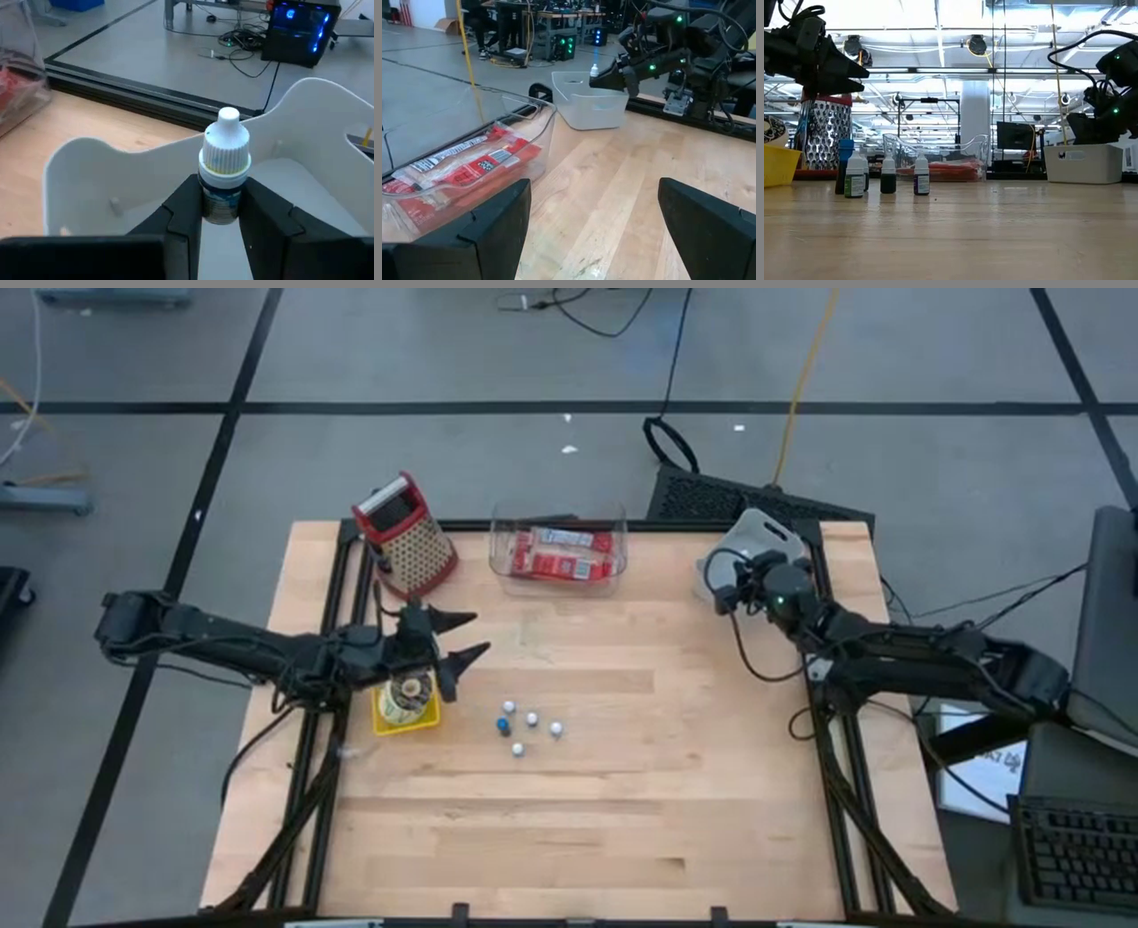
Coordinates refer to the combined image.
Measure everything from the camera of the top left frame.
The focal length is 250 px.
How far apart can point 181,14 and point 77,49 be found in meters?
1.25

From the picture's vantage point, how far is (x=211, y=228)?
18.5 centimetres

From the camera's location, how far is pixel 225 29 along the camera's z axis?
2.59m

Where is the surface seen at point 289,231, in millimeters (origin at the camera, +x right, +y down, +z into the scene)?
(25, 22, 59)

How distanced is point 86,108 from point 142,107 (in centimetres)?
6.4

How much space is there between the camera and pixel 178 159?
0.583 ft

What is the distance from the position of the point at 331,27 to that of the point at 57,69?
220.7 cm

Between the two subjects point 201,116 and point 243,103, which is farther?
point 243,103

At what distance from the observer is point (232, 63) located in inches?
82.12

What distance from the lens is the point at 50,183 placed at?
4.64 inches

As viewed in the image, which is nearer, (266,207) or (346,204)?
(266,207)

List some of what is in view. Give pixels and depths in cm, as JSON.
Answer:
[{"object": "small dropper bottle", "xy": [225, 168], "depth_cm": 8.2}]

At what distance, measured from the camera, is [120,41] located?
2.34 m

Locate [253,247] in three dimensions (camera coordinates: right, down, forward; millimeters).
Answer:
(21, 35, 81)

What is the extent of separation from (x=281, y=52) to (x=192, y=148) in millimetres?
2230

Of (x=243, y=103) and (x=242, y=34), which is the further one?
(x=242, y=34)

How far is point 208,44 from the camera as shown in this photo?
91.46 inches

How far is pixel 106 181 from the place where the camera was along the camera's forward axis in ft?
0.52
